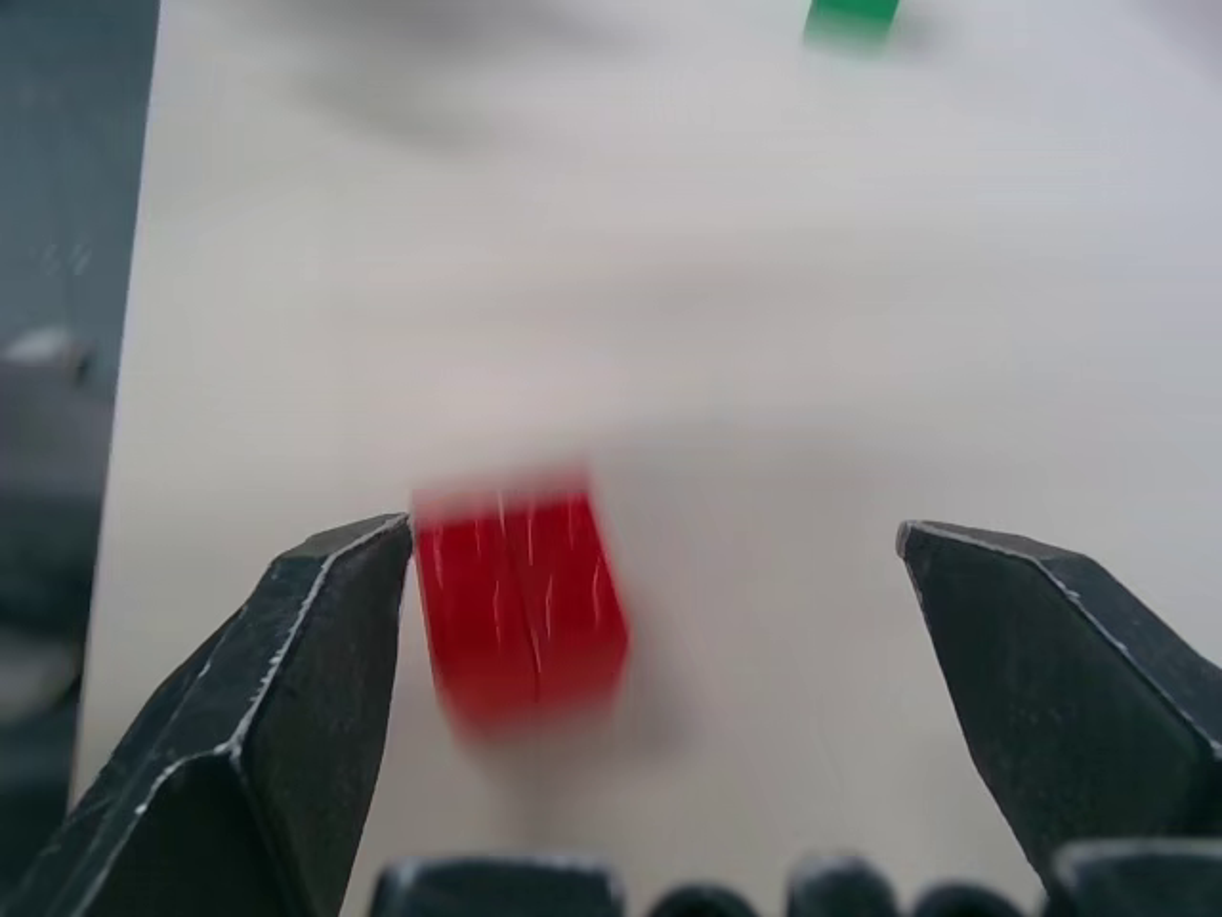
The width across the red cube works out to 0.031 meters.
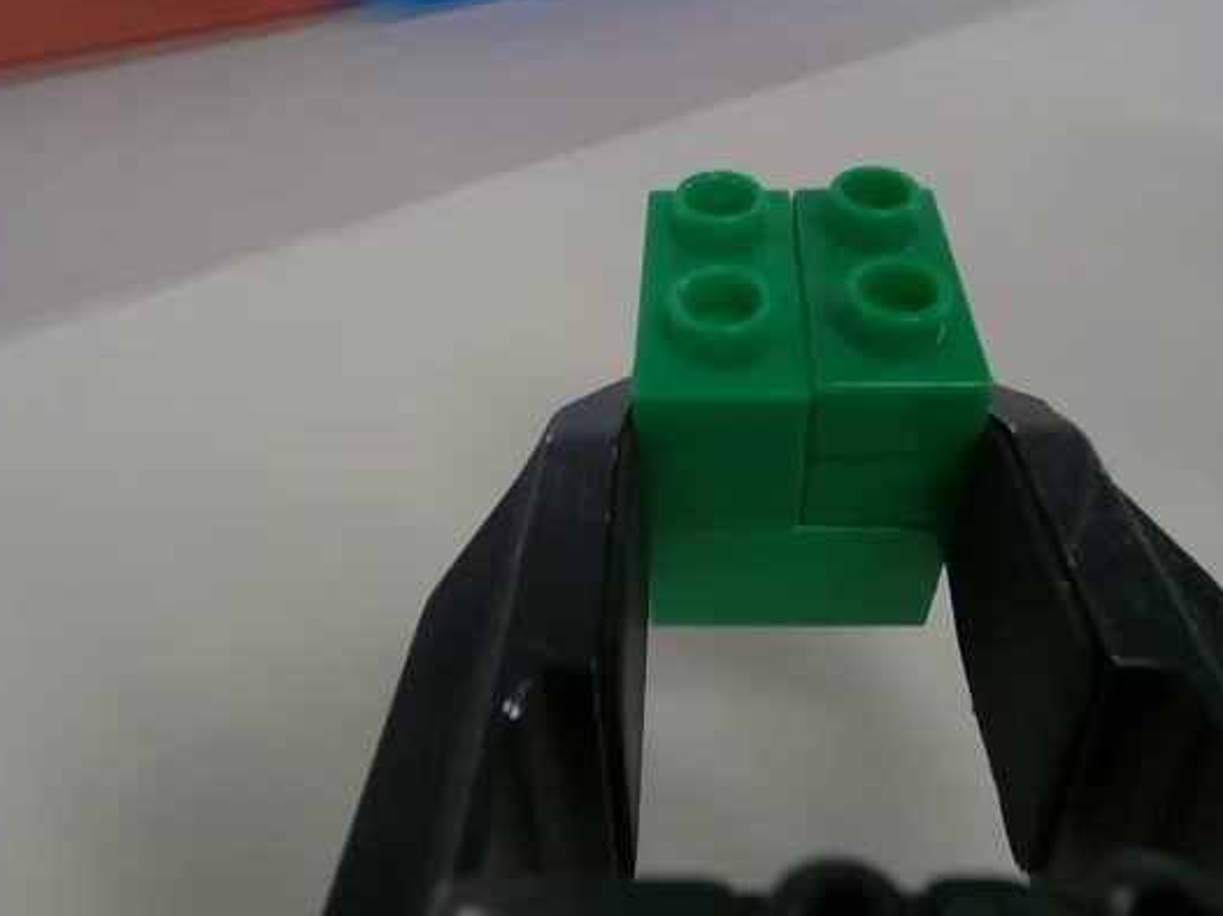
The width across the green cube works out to 0.031 meters.
